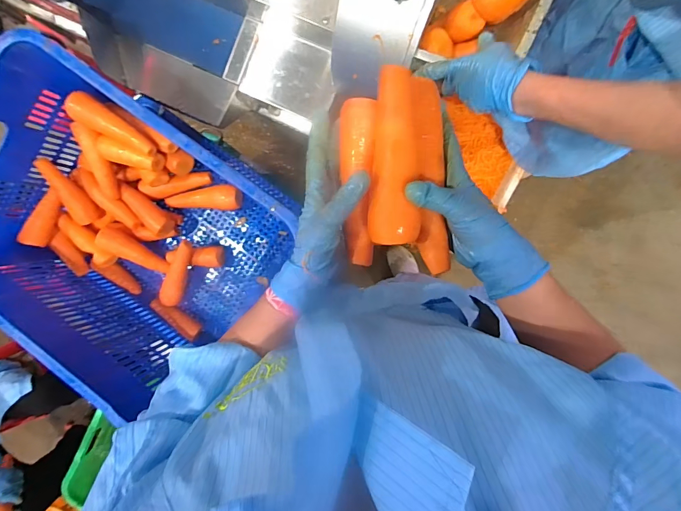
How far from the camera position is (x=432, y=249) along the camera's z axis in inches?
14.79

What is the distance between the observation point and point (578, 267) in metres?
1.267

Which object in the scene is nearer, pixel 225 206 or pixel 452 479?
pixel 452 479

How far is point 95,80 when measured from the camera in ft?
1.808

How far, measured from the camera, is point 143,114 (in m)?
0.559

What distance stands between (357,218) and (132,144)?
1.844 feet

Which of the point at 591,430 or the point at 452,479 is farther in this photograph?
the point at 591,430

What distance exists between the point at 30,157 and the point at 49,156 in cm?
3.5

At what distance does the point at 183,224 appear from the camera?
85.1cm

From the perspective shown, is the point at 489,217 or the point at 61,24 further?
the point at 61,24

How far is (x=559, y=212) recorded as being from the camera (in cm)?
128.3

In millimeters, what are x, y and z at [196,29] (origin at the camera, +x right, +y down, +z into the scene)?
(-278, -435, 722)

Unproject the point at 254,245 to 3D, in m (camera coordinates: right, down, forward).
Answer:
(-0.194, -0.023, 0.842)

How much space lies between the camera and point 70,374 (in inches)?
23.81

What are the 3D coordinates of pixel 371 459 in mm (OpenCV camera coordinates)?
(16, 106, 195)

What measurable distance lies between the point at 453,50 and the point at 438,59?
0.056 meters

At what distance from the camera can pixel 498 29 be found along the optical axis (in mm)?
545

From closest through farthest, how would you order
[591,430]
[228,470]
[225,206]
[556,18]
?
[591,430] < [228,470] < [556,18] < [225,206]

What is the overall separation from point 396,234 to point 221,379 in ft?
0.688

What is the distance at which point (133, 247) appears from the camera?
0.828 m

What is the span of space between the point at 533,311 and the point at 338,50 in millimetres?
461

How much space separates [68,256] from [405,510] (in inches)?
34.71

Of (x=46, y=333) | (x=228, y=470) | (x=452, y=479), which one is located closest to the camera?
(x=452, y=479)
